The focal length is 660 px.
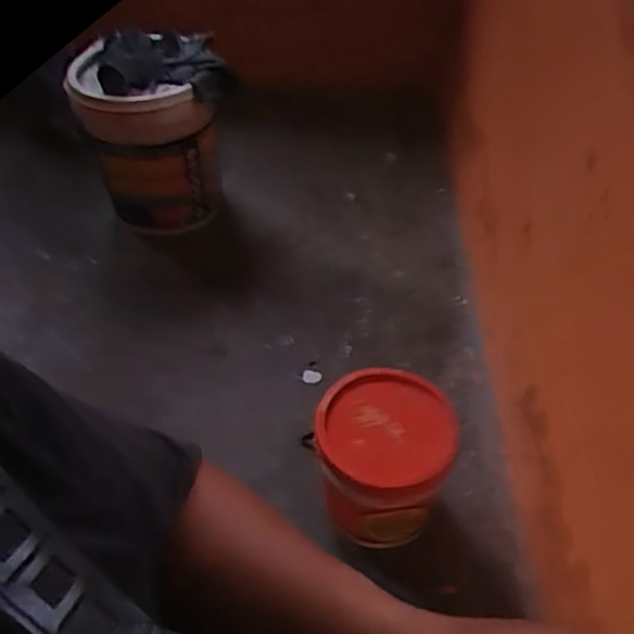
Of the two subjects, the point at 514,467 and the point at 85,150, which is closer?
the point at 514,467

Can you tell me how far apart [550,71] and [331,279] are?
1.935 feet

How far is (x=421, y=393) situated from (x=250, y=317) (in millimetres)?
547

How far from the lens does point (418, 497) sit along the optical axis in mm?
853

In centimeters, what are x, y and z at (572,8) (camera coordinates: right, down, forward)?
(37.1, -44.8, 95.2)

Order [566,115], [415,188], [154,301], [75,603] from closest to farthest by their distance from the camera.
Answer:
[75,603]
[566,115]
[154,301]
[415,188]

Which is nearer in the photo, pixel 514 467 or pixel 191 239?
pixel 514 467

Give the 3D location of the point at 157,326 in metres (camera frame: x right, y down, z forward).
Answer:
(-0.340, 0.020, 1.403)

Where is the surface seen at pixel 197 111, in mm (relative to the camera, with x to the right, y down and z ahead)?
(-243, -417, 1330)

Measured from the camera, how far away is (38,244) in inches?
56.21

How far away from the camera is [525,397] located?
1.016 metres

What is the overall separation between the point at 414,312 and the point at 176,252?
0.562 meters

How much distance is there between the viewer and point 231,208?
1.576m

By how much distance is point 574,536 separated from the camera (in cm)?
77.8

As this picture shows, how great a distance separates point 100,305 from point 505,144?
944 mm

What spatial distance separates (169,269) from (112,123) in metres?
0.328

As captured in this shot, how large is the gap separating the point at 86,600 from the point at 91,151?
52.08 inches

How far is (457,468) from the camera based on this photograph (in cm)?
108.7

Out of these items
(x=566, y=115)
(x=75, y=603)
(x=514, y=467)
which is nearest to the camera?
(x=75, y=603)

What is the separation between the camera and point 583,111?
3.940 feet

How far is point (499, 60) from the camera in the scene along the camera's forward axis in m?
1.198

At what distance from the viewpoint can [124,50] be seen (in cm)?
139.0

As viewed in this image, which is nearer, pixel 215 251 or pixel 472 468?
pixel 472 468
